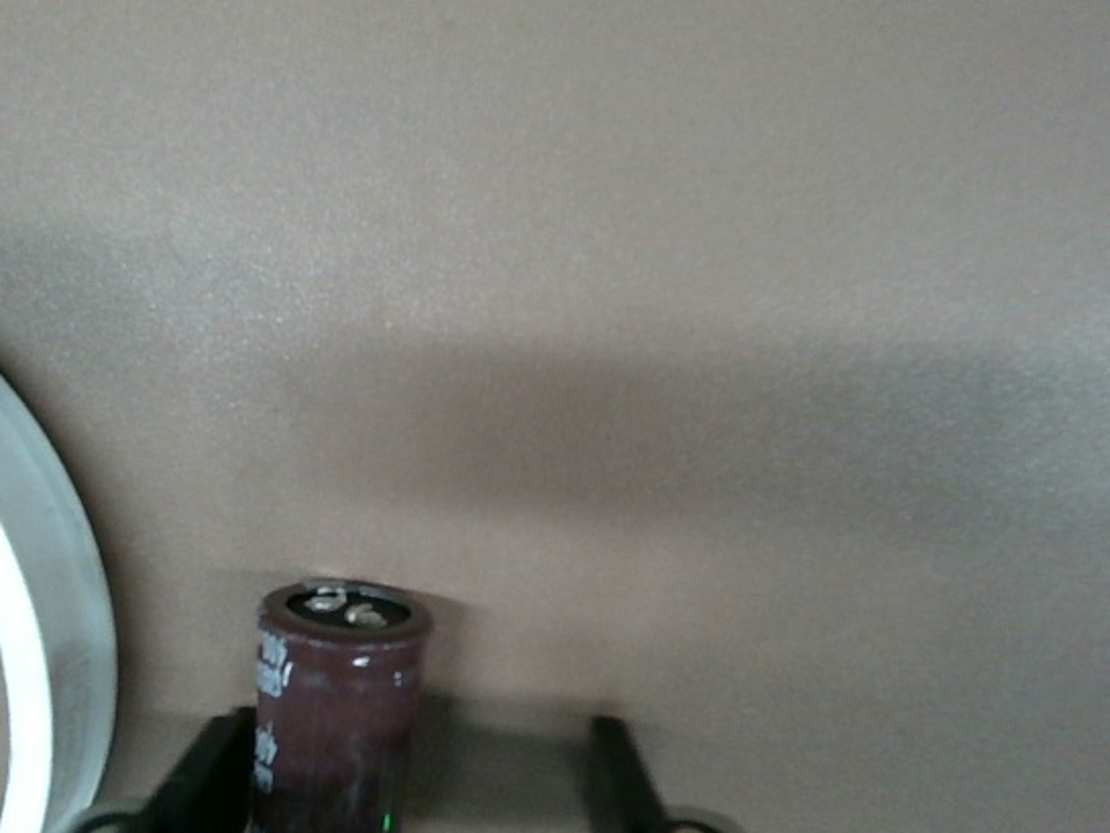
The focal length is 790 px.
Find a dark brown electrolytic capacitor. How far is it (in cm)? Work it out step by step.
Pixel: (333, 781)
Edge pixels: (253, 766), (405, 778)
Apparent size = √((405 − 253)² + (778 − 766)²) = 152 px
Actual size ≈ 2.5 cm
Distance = focal length × actual size / apparent size = 790 × 2.5 / 152 = 13.0 cm
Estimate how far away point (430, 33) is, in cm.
13.1
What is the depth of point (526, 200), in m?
0.134
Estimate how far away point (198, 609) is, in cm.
15.1
